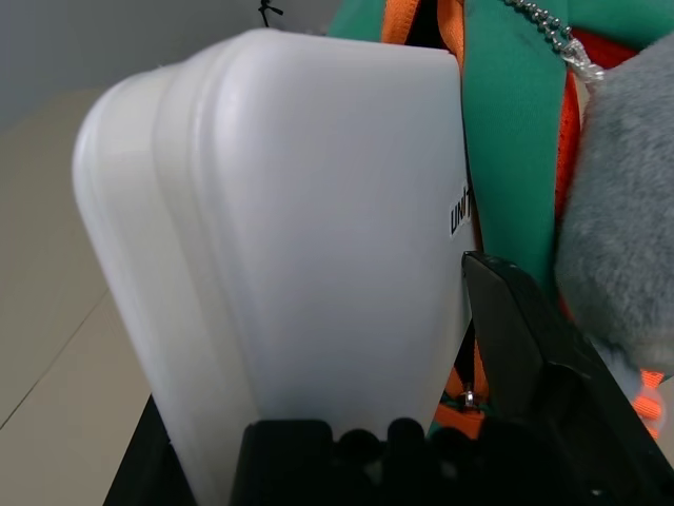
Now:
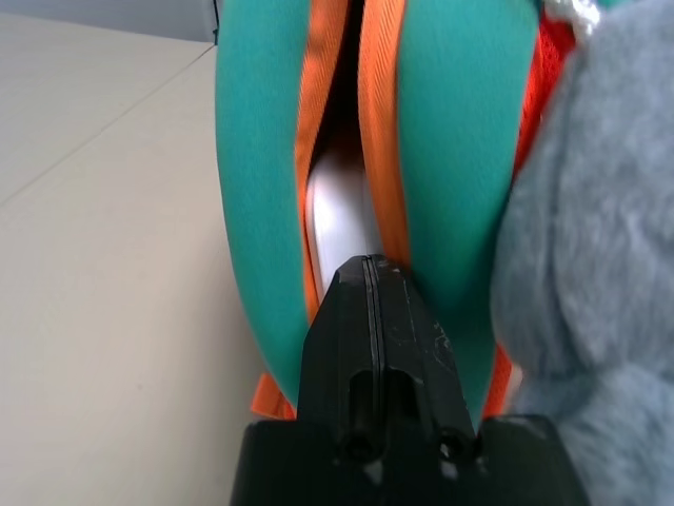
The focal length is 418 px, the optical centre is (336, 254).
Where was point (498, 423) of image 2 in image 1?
on the gripper
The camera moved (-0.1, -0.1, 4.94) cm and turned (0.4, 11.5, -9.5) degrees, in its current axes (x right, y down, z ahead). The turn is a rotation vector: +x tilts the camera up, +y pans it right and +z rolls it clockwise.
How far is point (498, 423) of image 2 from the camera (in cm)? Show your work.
Same point in image 1: it moves with the camera, so can't triangulate
Depth by eye ≈ 6.5 cm
